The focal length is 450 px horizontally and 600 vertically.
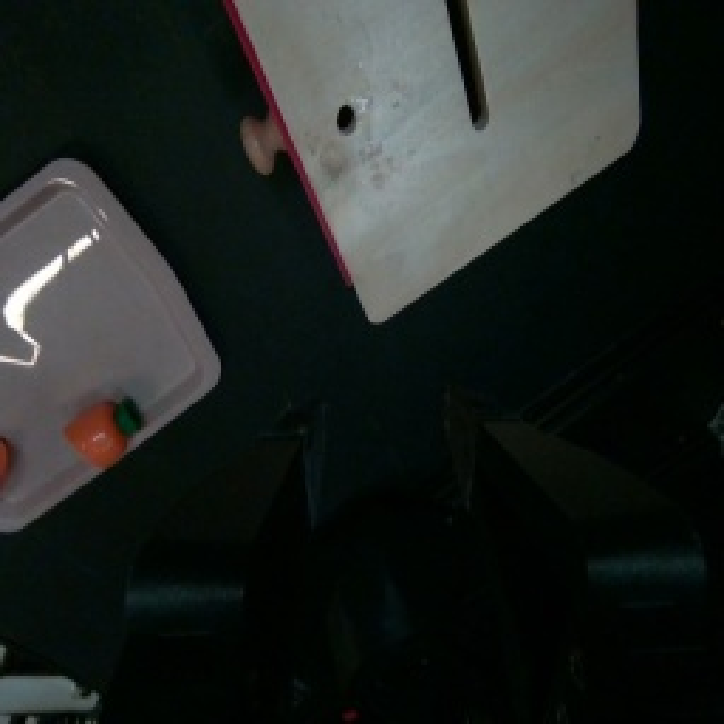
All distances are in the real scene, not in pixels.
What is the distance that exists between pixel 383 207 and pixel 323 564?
0.337 metres

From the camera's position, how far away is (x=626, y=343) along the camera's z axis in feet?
1.513

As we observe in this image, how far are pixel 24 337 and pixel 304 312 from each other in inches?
7.68

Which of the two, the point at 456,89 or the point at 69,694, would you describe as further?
the point at 69,694

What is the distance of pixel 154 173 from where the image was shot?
0.934ft

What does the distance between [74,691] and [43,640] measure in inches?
3.87

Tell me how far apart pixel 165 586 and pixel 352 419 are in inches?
13.11

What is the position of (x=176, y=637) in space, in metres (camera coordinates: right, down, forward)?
(-0.029, 0.033, 0.070)

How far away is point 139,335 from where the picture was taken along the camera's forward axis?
0.323 m

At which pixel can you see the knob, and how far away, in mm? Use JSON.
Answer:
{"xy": [261, 137], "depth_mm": 231}

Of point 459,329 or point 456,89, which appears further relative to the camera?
point 459,329

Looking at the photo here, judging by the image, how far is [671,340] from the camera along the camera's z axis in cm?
46.5

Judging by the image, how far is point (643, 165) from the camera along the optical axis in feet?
1.217

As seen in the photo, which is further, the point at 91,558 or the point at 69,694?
the point at 69,694

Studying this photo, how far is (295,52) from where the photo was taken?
0.574 feet

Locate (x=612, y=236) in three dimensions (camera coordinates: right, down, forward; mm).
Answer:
(222, -84, 390)

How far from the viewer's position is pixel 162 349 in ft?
1.088

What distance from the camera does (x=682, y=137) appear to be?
0.369m
